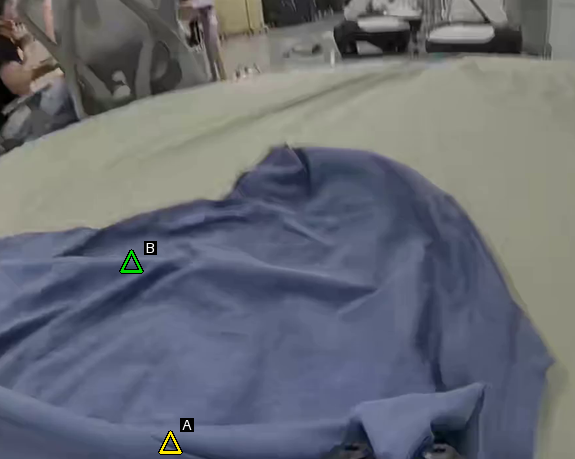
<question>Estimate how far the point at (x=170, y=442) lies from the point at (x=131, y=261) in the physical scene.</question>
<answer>Between the point at (x=131, y=261) and the point at (x=170, y=442), the distance is 19.0 cm.</answer>
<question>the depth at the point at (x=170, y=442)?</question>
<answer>The picture puts the point at (x=170, y=442) at a depth of 15.4 cm.</answer>
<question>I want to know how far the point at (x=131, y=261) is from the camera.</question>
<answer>In this image, the depth of the point at (x=131, y=261) is roughly 31.3 cm.</answer>
